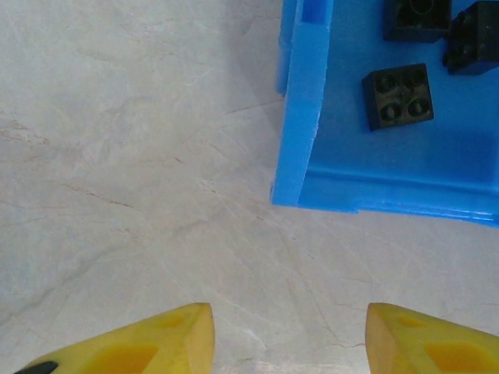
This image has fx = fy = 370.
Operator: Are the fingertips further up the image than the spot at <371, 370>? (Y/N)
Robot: Y.
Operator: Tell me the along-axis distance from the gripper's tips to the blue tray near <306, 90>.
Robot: Approximately 44 millimeters.
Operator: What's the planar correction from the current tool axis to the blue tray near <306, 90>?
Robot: 5 millimeters right and 49 millimeters up.
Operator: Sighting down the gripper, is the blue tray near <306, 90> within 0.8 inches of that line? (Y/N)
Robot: N.
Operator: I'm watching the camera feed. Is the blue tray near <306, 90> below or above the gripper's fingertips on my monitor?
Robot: Above.
